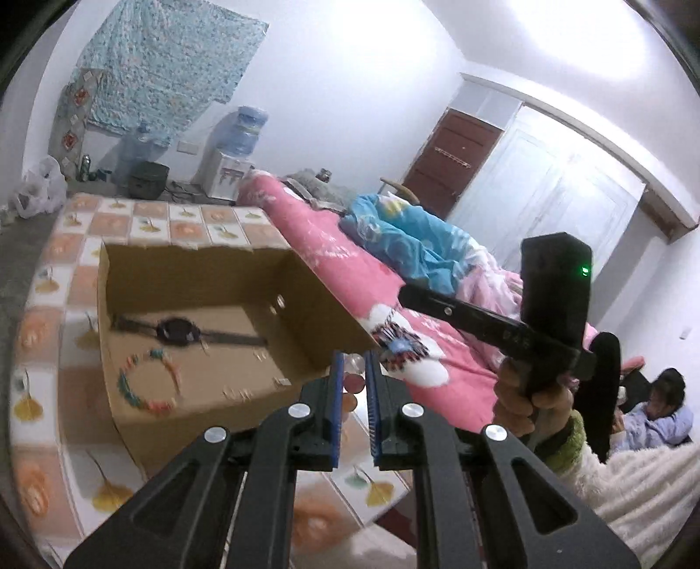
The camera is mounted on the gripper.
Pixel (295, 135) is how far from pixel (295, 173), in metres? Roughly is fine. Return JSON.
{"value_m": 1.3}

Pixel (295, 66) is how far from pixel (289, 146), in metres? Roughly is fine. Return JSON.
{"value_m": 0.7}

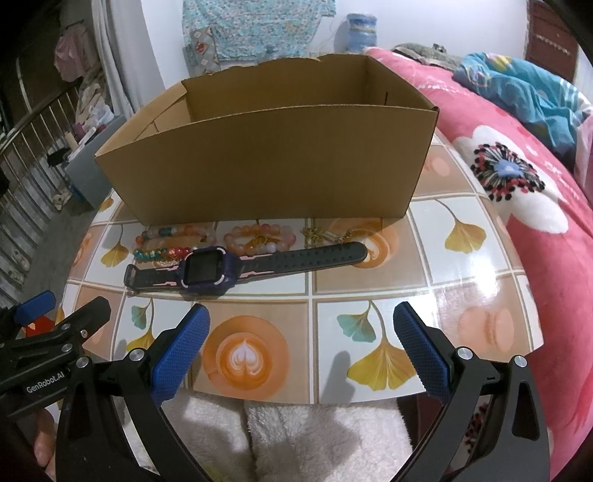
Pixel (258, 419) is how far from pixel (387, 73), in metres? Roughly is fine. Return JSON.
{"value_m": 0.3}

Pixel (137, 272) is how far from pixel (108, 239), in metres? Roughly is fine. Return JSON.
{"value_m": 0.1}

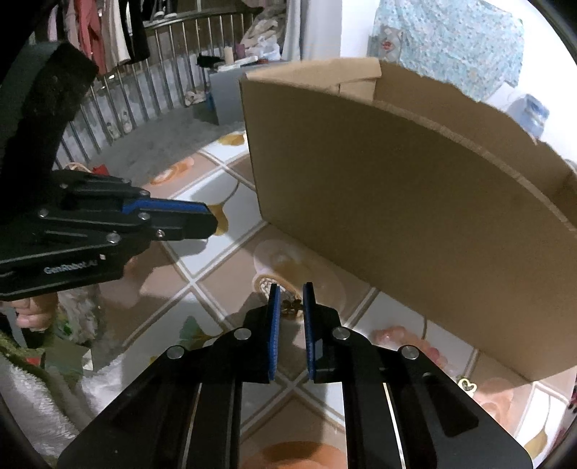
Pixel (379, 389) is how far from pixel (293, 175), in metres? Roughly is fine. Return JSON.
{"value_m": 0.1}

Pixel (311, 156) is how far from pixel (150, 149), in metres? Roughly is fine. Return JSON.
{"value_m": 1.6}

